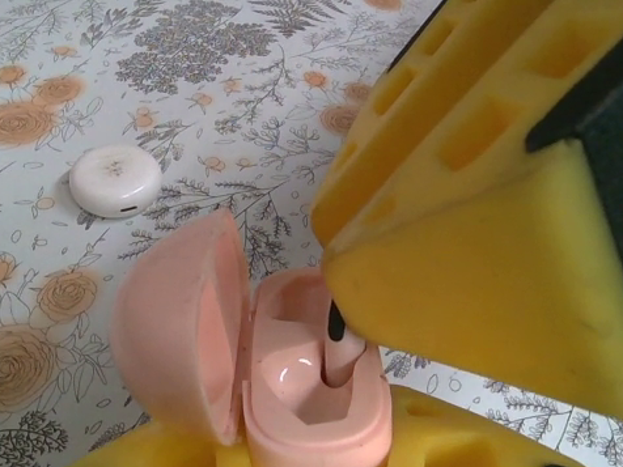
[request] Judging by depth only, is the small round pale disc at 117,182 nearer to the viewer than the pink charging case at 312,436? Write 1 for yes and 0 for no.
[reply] 0
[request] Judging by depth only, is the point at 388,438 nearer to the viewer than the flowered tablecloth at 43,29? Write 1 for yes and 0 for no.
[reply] 1
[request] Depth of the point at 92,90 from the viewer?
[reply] Estimated at 35.4 centimetres.
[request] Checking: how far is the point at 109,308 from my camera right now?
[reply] The camera is 24.6 centimetres from the point at 109,308.
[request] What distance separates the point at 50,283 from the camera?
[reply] The depth is 25.1 centimetres.
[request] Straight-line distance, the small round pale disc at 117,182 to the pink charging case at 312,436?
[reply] It comes to 24.1 centimetres.
